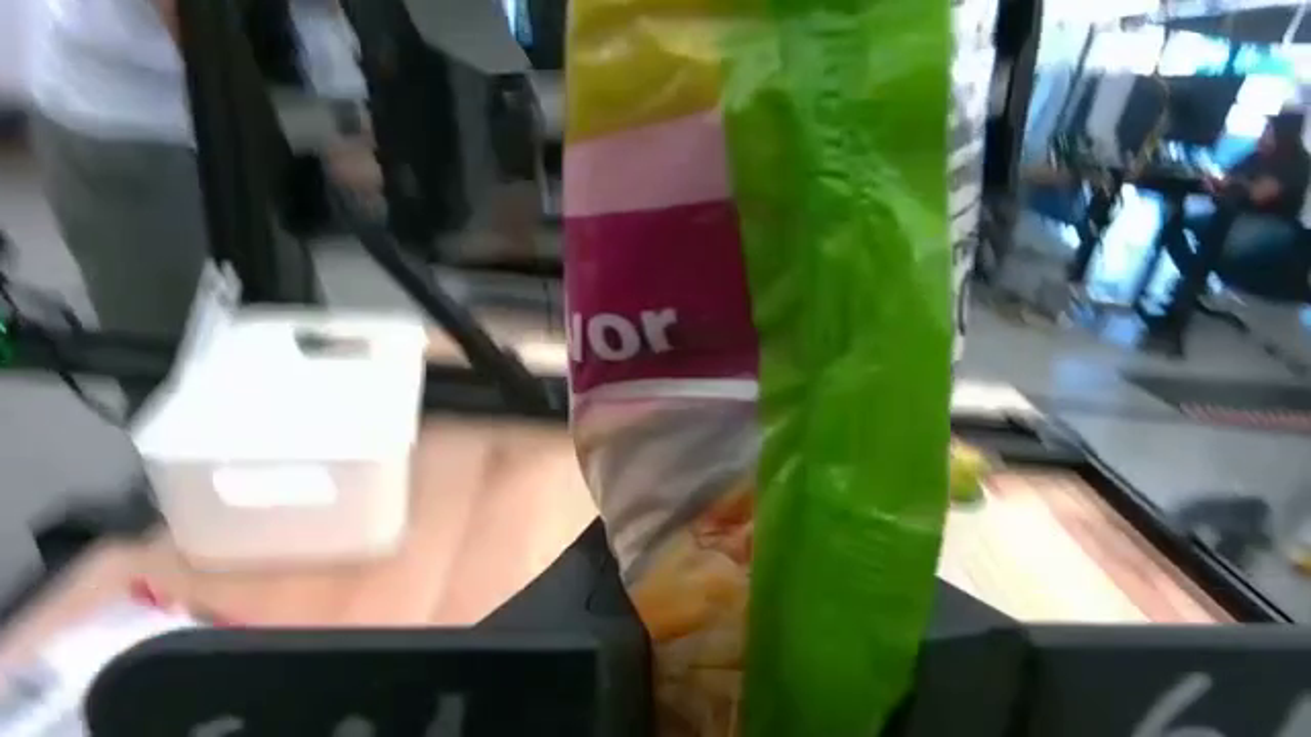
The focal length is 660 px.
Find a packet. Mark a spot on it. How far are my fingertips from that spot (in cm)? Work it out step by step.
Where the fingertips would meet: pixel (713, 484), depth ≈ 10.9 cm
Packet: pixel (758, 234), depth ≈ 6.0 cm
Ahead = object depth - fingertip depth = 6.0 - 10.9 = -4.9 cm
Right of the fingertips ≈ -0.1 cm
Down from the fingertips ≈ -3.1 cm
Distance = √(ahead² + right² + down²) = √((-4.9)² + (-0.1)² + (-3.1)²) = 5.8 cm
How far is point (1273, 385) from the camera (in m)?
3.30
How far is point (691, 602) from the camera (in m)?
0.07
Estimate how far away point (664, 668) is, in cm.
6.7
